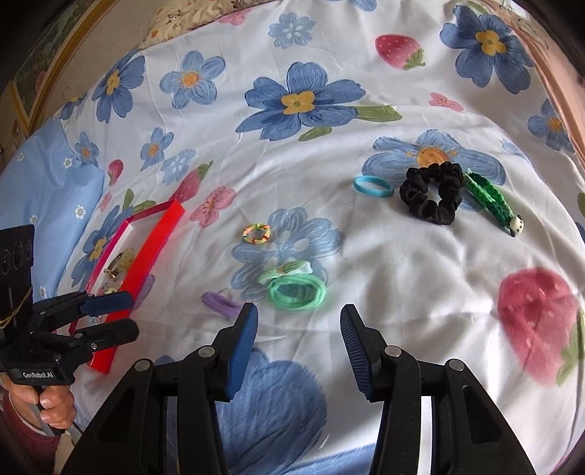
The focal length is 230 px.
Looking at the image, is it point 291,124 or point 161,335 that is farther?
point 291,124

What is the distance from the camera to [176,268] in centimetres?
24.7

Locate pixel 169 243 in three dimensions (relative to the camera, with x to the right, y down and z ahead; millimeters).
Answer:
(-186, -10, 291)

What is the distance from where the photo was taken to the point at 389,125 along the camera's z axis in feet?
0.949

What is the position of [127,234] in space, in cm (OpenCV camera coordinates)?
(-37.2, -3.5, 39.1)

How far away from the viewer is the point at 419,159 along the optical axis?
0.223m

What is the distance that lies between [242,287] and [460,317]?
17.8 centimetres

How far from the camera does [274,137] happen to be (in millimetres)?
361

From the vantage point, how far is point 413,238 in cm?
16.8

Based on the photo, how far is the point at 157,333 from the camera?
189 millimetres

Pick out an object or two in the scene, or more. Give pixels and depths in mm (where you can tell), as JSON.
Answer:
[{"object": "black scrunchie", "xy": [431, 192], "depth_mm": 184}, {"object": "pale green clip", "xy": [283, 270], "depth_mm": 175}, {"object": "purple bow", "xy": [219, 301], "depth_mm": 174}, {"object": "mint green hair tie", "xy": [296, 290]}, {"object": "green braided band", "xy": [490, 199]}, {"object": "light blue hair tie", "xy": [373, 186]}]

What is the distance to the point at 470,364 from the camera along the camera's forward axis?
0.094m

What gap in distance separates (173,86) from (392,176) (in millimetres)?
568

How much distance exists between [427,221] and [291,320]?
140mm

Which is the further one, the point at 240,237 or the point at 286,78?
the point at 286,78

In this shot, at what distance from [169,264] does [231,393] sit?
244mm

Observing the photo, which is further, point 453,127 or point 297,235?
point 453,127

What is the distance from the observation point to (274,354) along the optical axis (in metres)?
0.148
